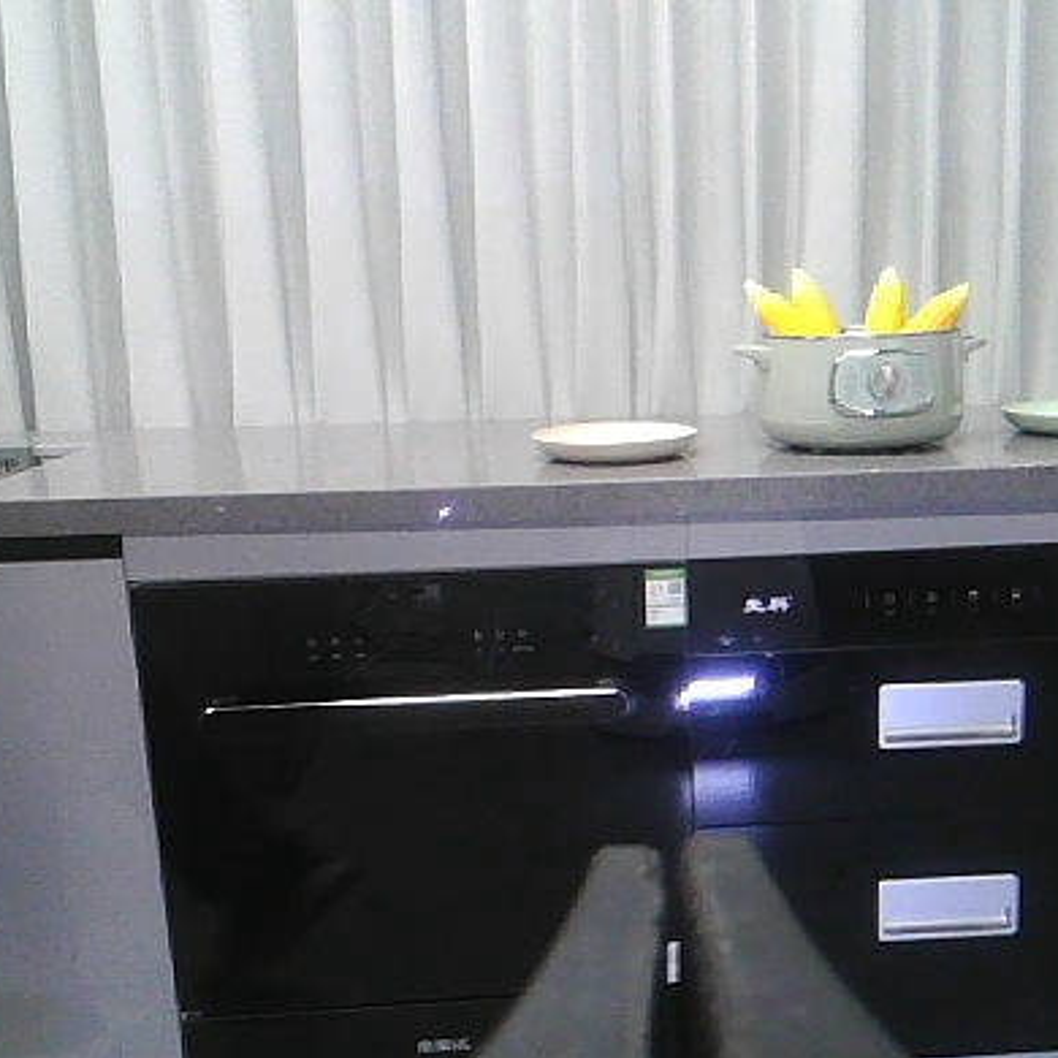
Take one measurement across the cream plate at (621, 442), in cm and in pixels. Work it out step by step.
Real span ~ 17.8 cm
Edge pixels: (535, 442), (690, 442)
Span in pixels = 690 - 535 = 155 px
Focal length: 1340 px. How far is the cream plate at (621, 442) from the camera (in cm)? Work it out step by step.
Depth = focal length * real span / span in pixels = 1340 * 17.8 / 155 = 153.9 cm
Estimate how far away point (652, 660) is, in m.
1.478
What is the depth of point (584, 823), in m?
1.504
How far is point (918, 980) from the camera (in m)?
1.599
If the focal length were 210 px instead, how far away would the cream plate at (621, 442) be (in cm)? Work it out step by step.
Depth = focal length * real span / span in pixels = 210 * 17.8 / 155 = 24.1 cm
